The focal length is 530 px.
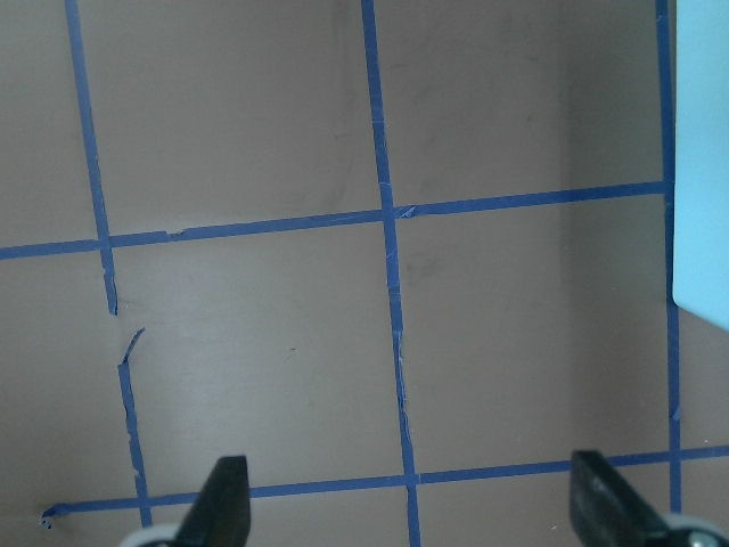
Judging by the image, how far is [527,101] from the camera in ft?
1.443

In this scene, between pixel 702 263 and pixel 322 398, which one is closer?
pixel 702 263

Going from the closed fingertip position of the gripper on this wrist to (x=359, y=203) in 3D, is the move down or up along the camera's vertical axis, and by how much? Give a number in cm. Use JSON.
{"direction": "up", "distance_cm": 11.8}

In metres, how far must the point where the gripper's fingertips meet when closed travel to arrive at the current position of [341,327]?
0.310

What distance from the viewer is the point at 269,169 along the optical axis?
450 millimetres

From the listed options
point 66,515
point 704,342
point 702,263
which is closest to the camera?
point 702,263

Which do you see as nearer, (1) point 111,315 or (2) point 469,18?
(2) point 469,18

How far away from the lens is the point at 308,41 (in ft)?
1.430

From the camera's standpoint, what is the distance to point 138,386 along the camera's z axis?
1.568 feet

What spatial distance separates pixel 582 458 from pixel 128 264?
422 mm

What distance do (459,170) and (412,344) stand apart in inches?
6.15

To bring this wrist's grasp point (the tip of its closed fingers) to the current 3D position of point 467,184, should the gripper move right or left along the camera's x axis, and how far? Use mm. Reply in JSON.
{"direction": "right", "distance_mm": 74}

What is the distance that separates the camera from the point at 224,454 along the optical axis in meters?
0.485

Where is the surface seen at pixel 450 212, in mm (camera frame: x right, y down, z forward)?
(71, -52, 453)

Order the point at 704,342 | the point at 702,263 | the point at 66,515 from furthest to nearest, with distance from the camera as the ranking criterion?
the point at 66,515 > the point at 704,342 > the point at 702,263

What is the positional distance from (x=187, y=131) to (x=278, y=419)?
0.264 m

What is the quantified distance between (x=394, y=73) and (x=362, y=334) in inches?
8.78

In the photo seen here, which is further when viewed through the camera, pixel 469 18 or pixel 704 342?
pixel 704 342

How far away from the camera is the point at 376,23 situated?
0.433 meters

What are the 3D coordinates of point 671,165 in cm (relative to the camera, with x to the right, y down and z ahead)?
(25.6, -9.1, 44.5)

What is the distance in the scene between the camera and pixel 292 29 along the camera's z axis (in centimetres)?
43.5

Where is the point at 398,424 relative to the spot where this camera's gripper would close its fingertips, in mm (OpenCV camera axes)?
(16, 79, 319)

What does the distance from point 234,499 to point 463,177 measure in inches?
14.41

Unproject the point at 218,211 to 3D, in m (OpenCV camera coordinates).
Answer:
(-0.128, -0.053, 0.456)

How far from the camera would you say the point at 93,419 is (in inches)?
19.00

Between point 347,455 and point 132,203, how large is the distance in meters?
0.293

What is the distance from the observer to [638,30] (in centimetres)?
43.1
